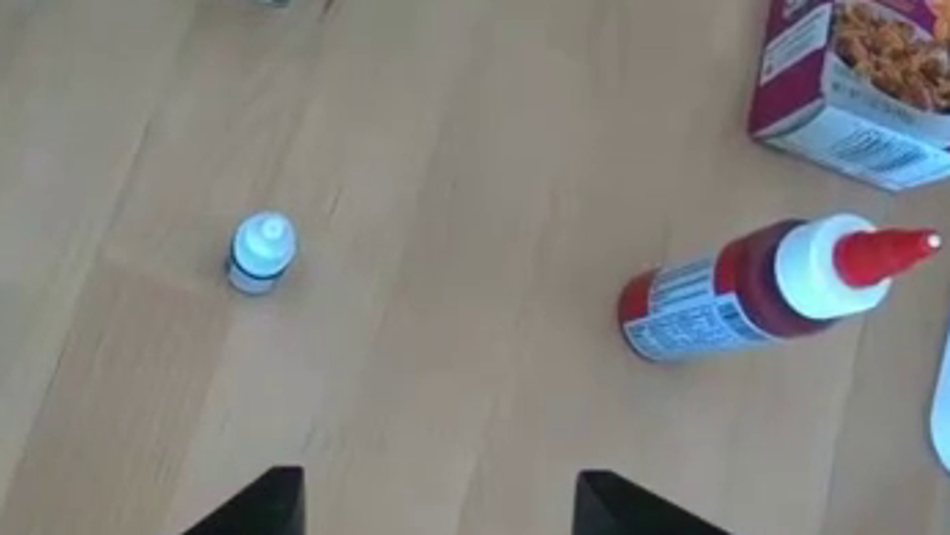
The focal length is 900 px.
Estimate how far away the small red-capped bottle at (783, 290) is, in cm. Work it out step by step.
Real span ≈ 3.3 cm
Opposite edges: (760, 231), (801, 336)
Apparent span = √((801 - 760)² + (336 - 231)²) = 113 px
Depth = focal length · real span / apparent span = 900 · 3.3 / 113 = 26.3 cm
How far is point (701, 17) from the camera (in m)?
0.353
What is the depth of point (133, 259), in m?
0.288
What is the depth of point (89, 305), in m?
0.283
